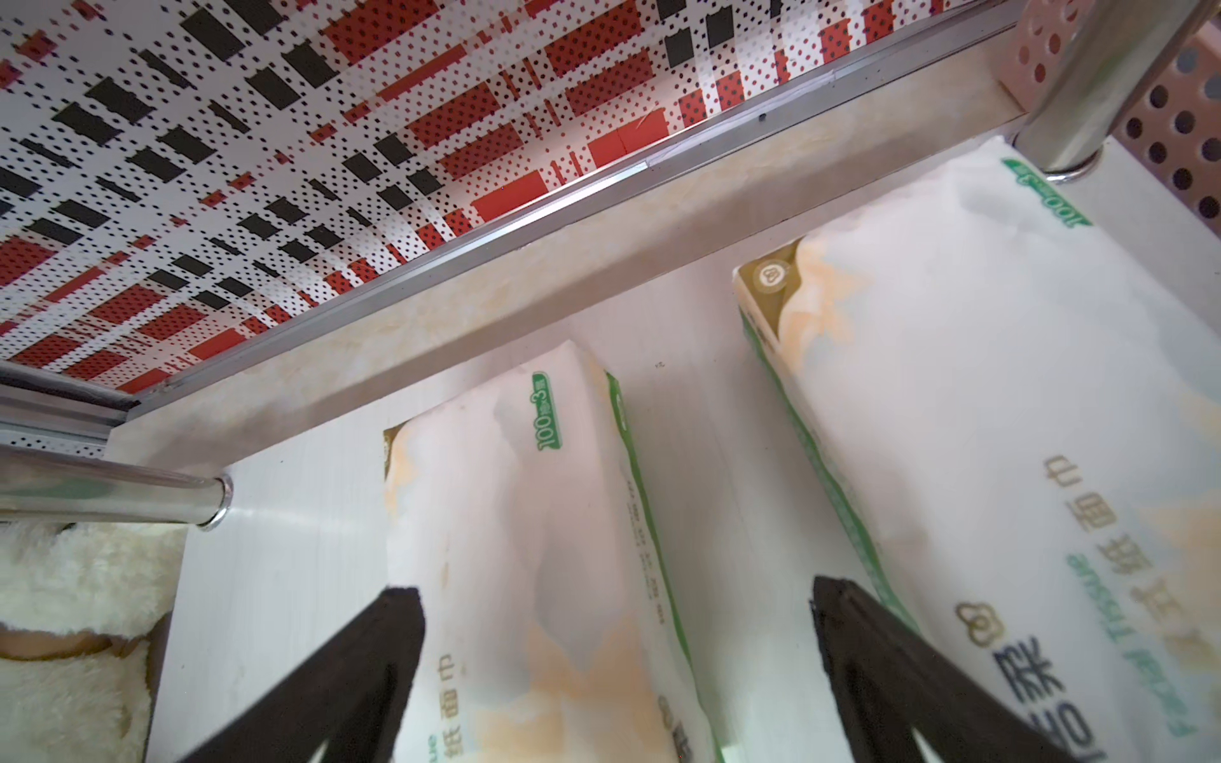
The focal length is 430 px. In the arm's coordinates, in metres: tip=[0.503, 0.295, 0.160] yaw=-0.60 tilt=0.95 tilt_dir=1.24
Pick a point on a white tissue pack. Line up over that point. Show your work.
White tissue pack: at (528, 528)
Going straight down, the gripper lands at: (652, 613)
Gap right in the picture ≈ -0.034 m
Gap up in the picture ≈ 0.021 m
Picture right, in the arm's axes = (cos(yaw), sin(yaw)) = (cos(-0.60), sin(-0.60)) = (0.825, -0.565)
Picture up, in the arm's axes = (-sin(yaw), cos(yaw)) = (0.565, 0.825)
Move = gap right * picture right + gap up * picture up = -0.034 * (0.825, -0.565) + 0.021 * (0.565, 0.825) = (-0.016, 0.037) m
Goal = tip + move = (0.503, 0.295) + (-0.016, 0.037) = (0.487, 0.332) m
Length of the move = sqrt((-0.016)^2 + 0.037^2) = 0.040 m
Already lined up (within 0.02 m)? 0.040 >= 0.02, so no
